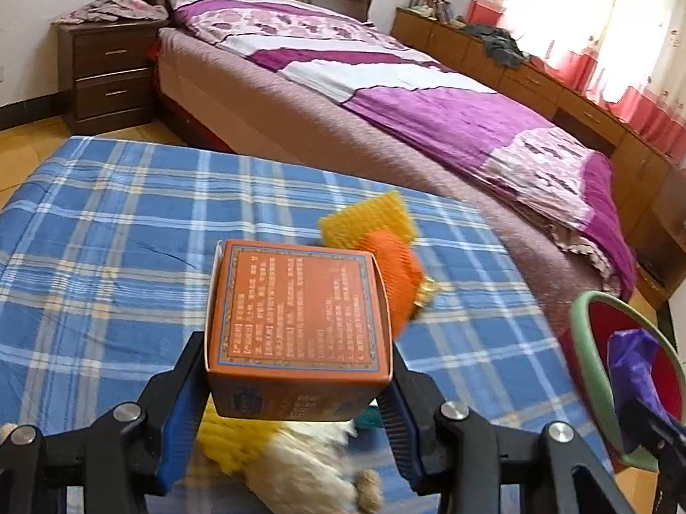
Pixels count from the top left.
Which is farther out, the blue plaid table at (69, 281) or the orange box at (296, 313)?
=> blue plaid table
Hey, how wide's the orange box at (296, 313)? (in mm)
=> 52
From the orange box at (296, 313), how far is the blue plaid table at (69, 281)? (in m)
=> 0.222
